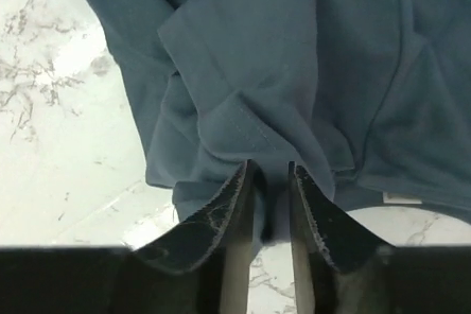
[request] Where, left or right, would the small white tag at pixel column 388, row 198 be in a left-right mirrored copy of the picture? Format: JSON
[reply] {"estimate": "left"}
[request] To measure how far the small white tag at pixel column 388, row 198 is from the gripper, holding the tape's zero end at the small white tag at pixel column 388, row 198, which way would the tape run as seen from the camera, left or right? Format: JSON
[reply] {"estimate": "left"}
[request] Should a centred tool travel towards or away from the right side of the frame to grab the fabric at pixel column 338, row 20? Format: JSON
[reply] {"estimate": "towards"}
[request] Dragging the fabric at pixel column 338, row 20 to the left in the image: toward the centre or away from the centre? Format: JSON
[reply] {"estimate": "toward the centre"}
